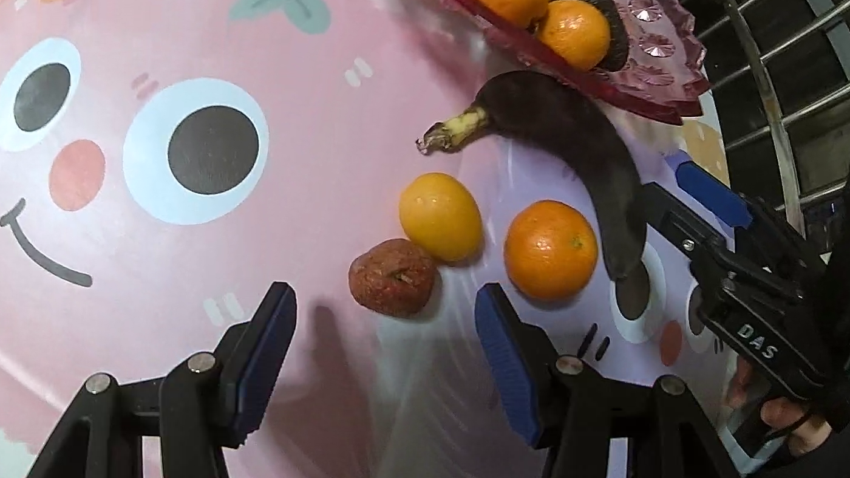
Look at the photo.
Horizontal centring requires the blackened banana to move toward the left.
The blackened banana lies, in relation to the small brown wrinkled fruit @ (391, 278), on the right side of it in the image.
Vertical direction of the small brown wrinkled fruit @ (391, 278) from the blackened banana in the frame: down
As the camera sees it, getting the small brown wrinkled fruit @ (391, 278) to the pink cartoon-face cloth @ (189, 126) takes a move of 8.9 cm to the left, 6.0 cm up and 2.0 cm forward.
In the frame, the yellow-orange fruit @ (440, 217) relative to the pink cartoon-face cloth @ (189, 126) is on the right.
Toward the pink cartoon-face cloth @ (189, 126), the yellow-orange fruit @ (440, 217) must move in the image in this vertical direction: up.
